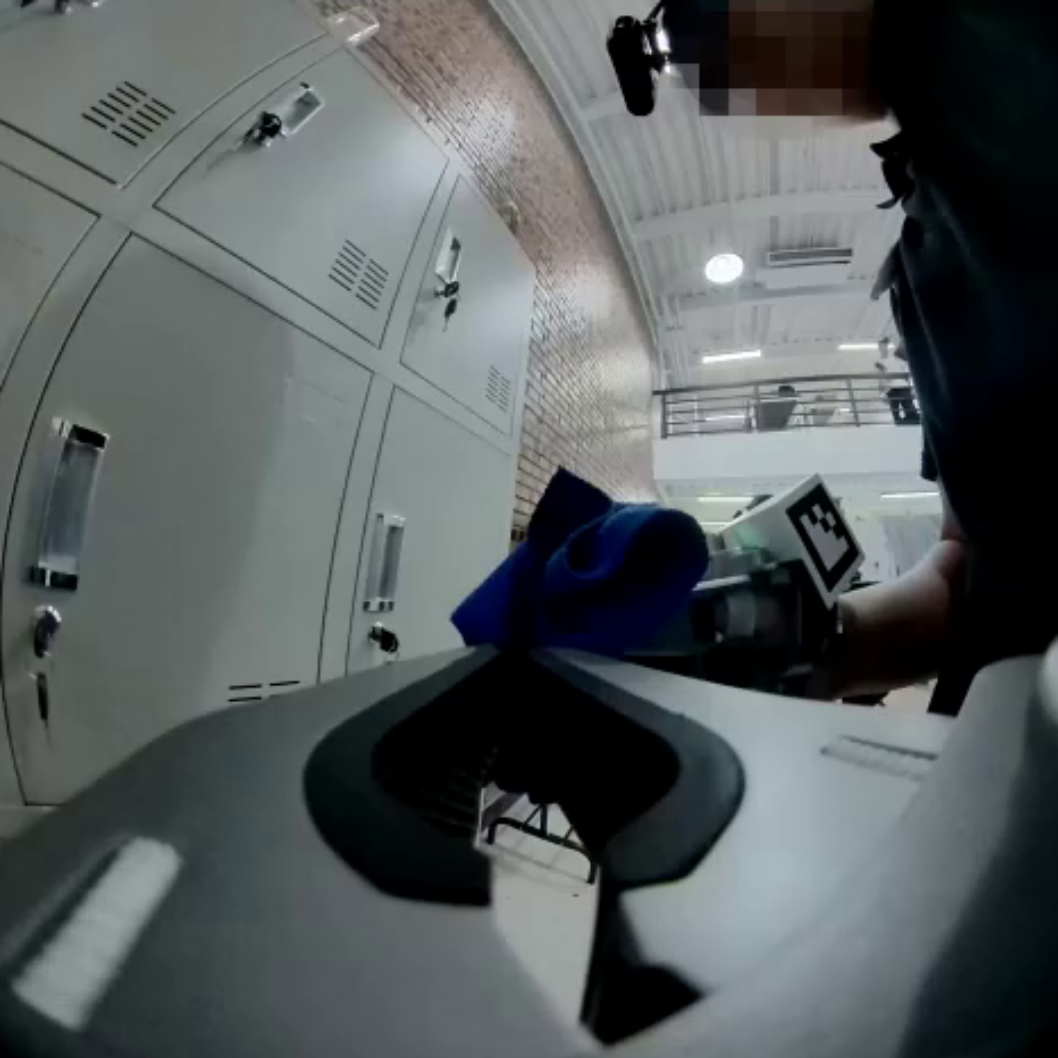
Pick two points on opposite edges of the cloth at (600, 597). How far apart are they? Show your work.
Real span ~ 6.0 cm
Opposite edges: (527, 543), (648, 632)
Span in the image = sqrt((648 - 527)**2 + (632 - 543)**2) = 150 px
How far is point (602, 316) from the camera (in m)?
2.833
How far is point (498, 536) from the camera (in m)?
0.554
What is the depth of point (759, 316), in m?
4.166
